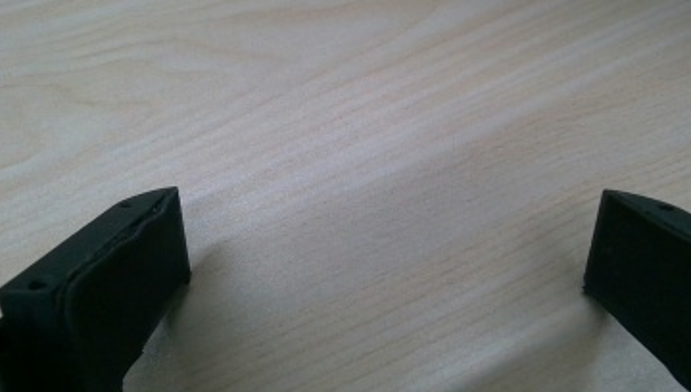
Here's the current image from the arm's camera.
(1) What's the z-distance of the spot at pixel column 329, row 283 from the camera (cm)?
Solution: 9.9
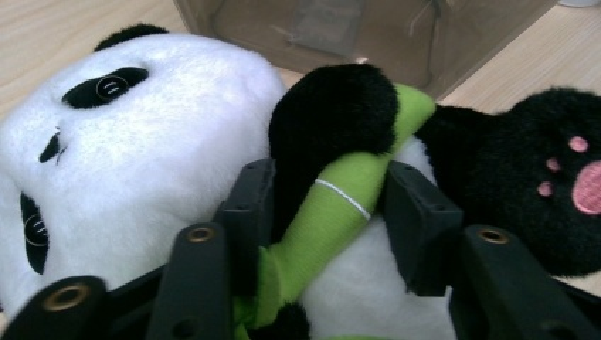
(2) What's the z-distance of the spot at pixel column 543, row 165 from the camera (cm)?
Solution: 9.5
